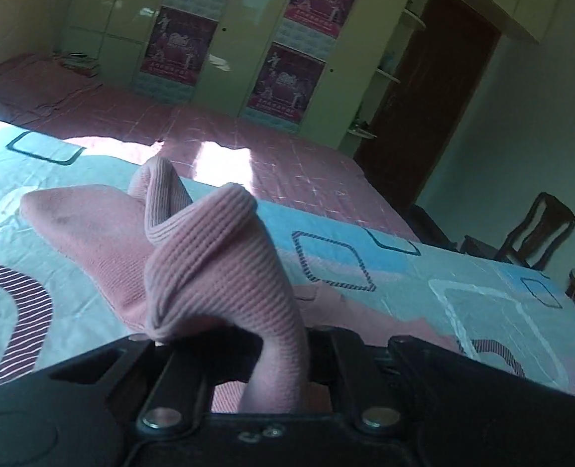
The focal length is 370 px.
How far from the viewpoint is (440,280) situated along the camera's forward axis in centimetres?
57.2

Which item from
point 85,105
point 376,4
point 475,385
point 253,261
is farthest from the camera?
point 376,4

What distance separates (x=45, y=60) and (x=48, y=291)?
191.0 cm

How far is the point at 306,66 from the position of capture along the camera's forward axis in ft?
7.557

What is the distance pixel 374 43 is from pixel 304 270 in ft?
7.696

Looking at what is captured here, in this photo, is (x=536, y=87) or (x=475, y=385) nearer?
(x=475, y=385)

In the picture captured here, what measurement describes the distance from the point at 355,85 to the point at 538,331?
7.361 ft

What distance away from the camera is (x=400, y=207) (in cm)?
347.3

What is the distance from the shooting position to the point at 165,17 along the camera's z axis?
1961 millimetres

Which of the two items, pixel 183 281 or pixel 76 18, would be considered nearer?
pixel 183 281

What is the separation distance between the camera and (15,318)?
21.9cm

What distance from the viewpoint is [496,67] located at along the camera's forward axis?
2892 millimetres

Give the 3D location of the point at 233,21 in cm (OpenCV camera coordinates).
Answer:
(-33.4, -133.7, 205.9)

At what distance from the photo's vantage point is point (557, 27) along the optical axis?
216.1 centimetres

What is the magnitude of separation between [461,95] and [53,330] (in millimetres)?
3628

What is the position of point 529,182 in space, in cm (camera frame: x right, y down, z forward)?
(186.8, -37.4, 239.8)

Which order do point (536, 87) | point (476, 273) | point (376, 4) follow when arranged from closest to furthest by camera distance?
point (476, 273) → point (376, 4) → point (536, 87)

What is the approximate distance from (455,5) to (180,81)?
7.928 feet

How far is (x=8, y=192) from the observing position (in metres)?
0.322

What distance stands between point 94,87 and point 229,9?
100.0 centimetres

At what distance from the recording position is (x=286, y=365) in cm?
9.1

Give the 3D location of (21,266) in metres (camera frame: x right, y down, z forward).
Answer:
(-0.227, 0.030, 0.259)

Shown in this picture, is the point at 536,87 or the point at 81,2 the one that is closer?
the point at 81,2
